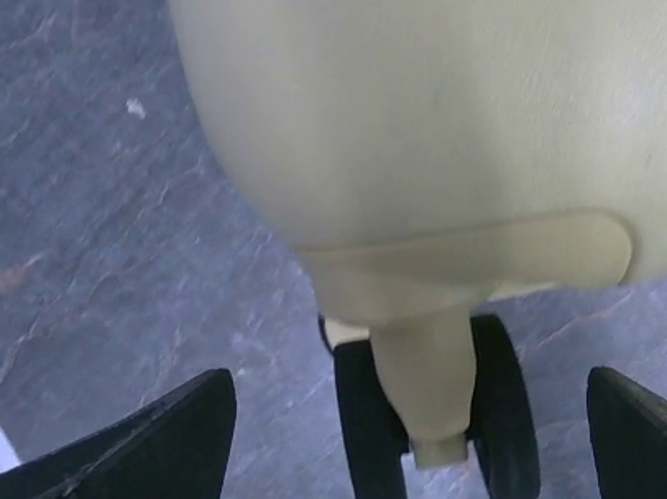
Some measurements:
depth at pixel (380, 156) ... 12.0cm
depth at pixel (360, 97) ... 11.7cm
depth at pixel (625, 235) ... 12.3cm
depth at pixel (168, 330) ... 36.0cm
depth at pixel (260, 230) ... 34.9cm
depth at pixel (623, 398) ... 11.2cm
